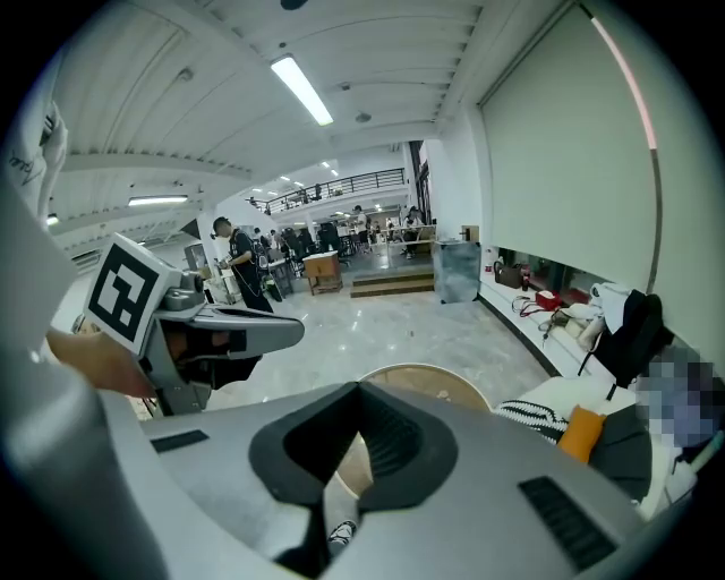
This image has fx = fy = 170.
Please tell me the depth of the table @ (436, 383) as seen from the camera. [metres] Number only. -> 0.69
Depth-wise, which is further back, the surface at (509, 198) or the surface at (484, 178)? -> surface at (484, 178)
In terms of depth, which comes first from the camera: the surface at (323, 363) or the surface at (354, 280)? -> surface at (323, 363)
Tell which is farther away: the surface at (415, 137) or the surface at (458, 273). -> surface at (415, 137)
